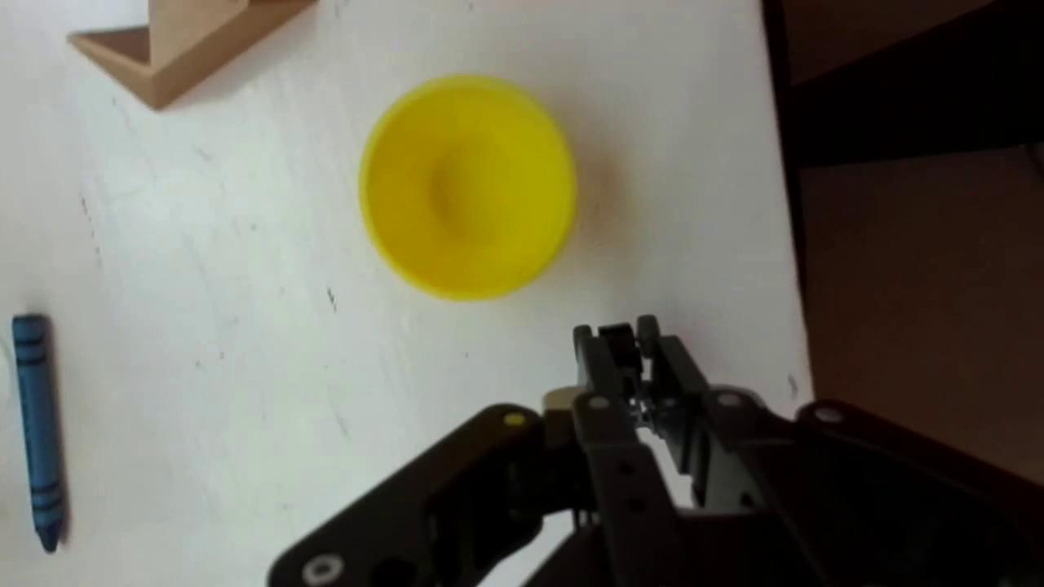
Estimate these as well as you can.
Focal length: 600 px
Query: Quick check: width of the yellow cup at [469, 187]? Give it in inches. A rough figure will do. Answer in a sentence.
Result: The physical width of the yellow cup at [469, 187] comes out to 2 inches.
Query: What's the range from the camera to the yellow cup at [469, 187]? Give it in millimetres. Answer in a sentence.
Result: The depth of the yellow cup at [469, 187] is 187 millimetres.
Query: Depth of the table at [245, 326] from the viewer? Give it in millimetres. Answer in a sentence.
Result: Looking through the camera, the table at [245, 326] is about 203 millimetres away.
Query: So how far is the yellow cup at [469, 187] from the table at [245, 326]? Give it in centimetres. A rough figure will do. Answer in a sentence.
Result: The straight-line distance between the yellow cup at [469, 187] and the table at [245, 326] is 9 centimetres.
